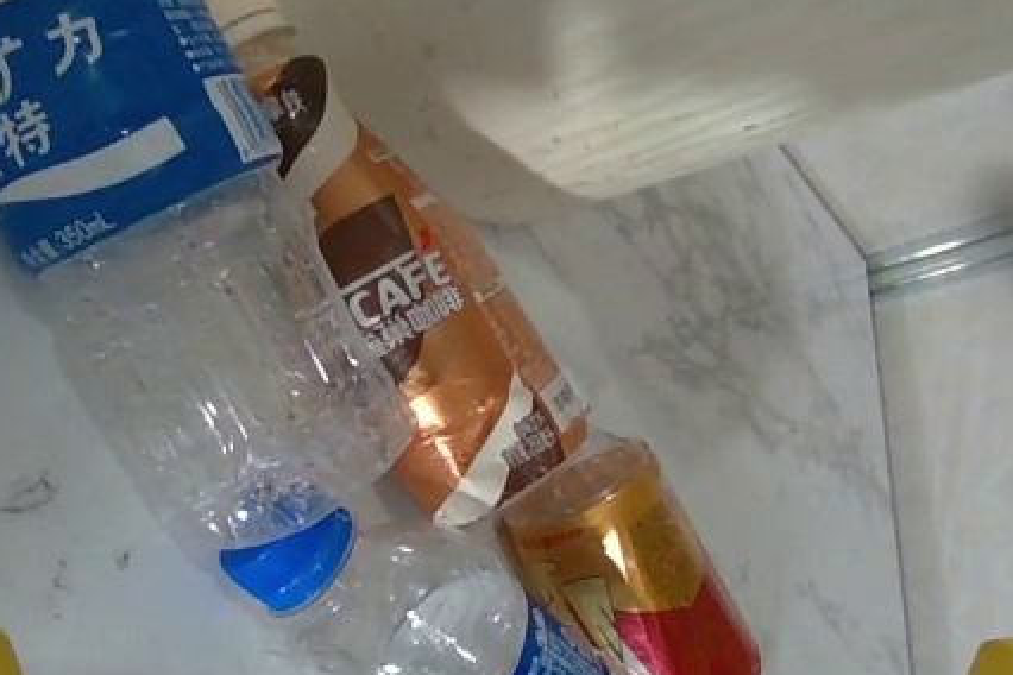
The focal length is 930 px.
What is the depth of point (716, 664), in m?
0.31
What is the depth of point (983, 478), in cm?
73.8
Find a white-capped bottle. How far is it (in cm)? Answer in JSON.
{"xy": [96, 112], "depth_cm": 17.7}
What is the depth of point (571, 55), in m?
0.27
